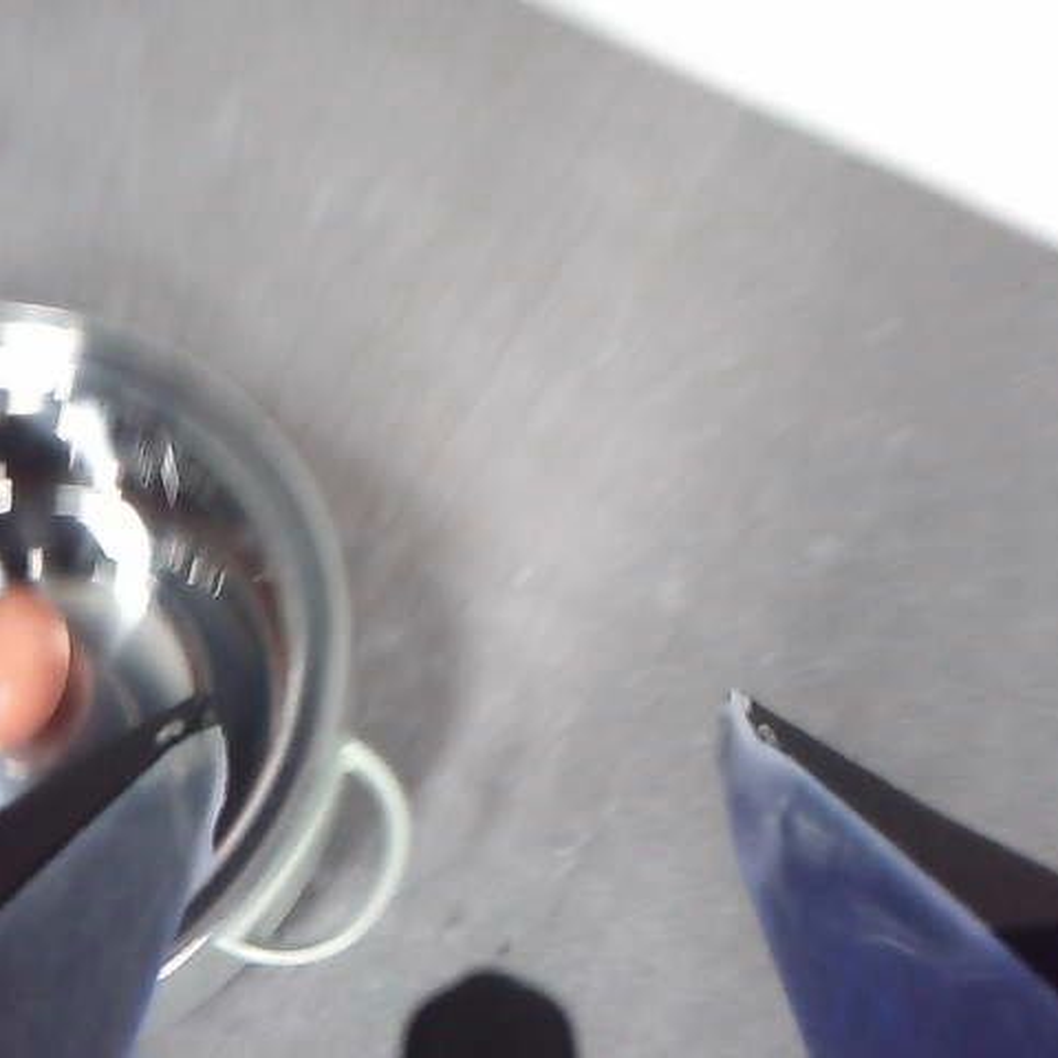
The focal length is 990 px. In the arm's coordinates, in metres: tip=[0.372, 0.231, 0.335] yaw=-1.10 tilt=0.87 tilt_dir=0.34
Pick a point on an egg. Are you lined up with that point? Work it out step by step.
Egg: pixel (5, 668)
Spot straight below the gripper: (342, 940)
Offset right in the image ≈ -0.132 m
Offset up in the image ≈ 0.081 m
Image right, in the arm's axes = (cos(yaw), sin(yaw)) = (cos(-1.10), sin(-1.10)) = (0.454, -0.891)
Image up, in the arm's axes = (-sin(yaw), cos(yaw)) = (0.891, 0.454)
Move = offset right · image right + offset up · image up = -0.132 · (0.454, -0.891) + 0.081 · (0.891, 0.454) = (0.012, 0.154) m
Target = tip + move = (0.372, 0.231) + (0.012, 0.154) = (0.384, 0.385) m
Distance to move = √(0.012² + 0.154²) = 0.154 m
Lined up (within 0.02 m)? 0.154 ≥ 0.02, so no
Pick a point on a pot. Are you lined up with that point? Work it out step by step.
Pot: pixel (314, 574)
Spot straight below the gripper: (342, 940)
Offset right in the image ≈ -0.025 m
Offset up in the image ≈ 0.097 m
Image right, in the arm's axes = (cos(yaw), sin(yaw)) = (cos(-1.10), sin(-1.10)) = (0.454, -0.891)
Image up, in the arm's axes = (-sin(yaw), cos(yaw)) = (0.891, 0.454)
Move = offset right · image right + offset up · image up = -0.025 · (0.454, -0.891) + 0.097 · (0.891, 0.454) = (0.075, 0.066) m
Target = tip + move = (0.372, 0.231) + (0.075, 0.066) = (0.447, 0.297) m
Distance to move = √(0.075² + 0.066²) = 0.100 m
Lined up (within 0.02 m)? 0.100 ≥ 0.02, so no
